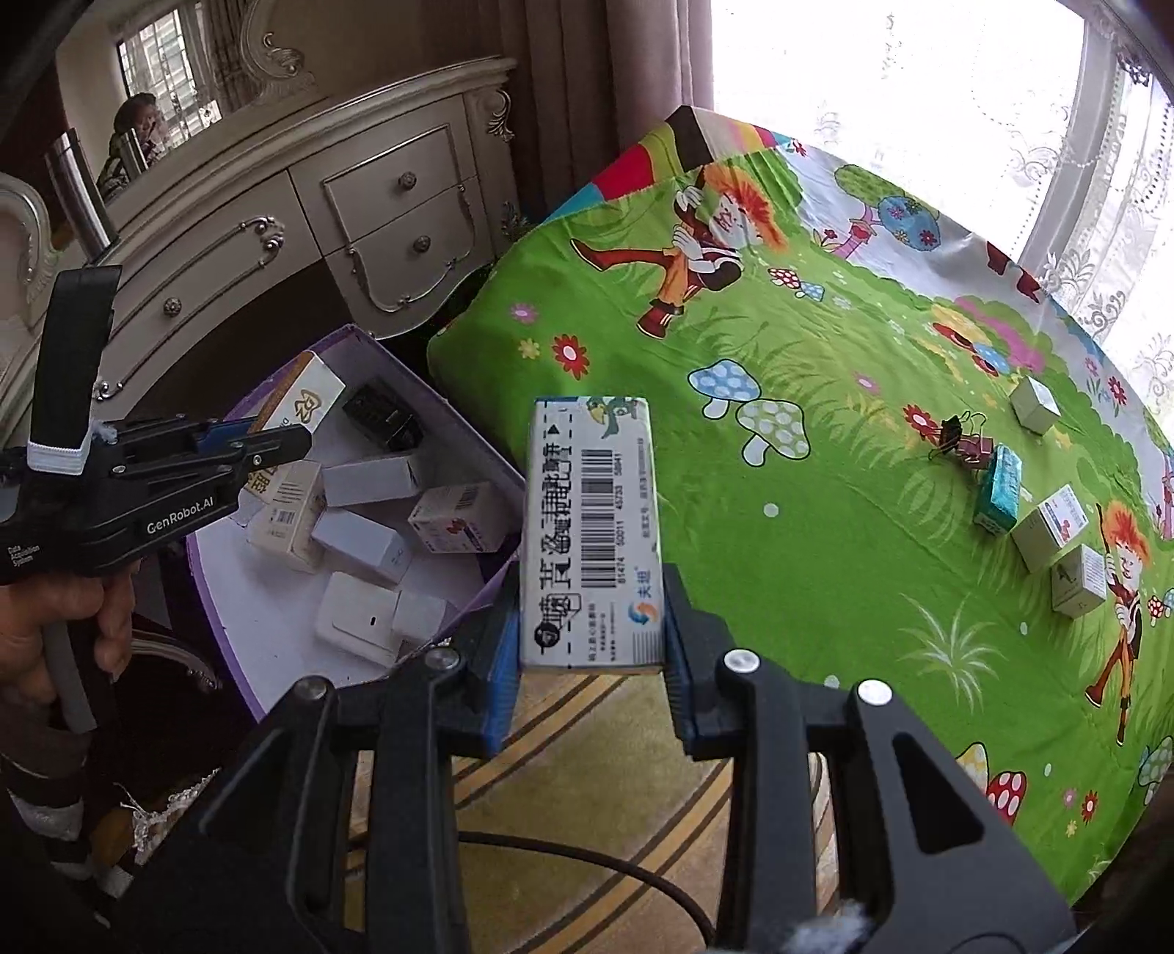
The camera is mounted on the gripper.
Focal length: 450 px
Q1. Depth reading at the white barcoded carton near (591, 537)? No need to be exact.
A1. 106 millimeters.

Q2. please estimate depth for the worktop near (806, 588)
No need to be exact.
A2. 232 millimeters.

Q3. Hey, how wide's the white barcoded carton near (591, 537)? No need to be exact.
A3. 32 millimeters.

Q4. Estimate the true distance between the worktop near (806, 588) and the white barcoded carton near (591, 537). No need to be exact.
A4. 185 millimeters.

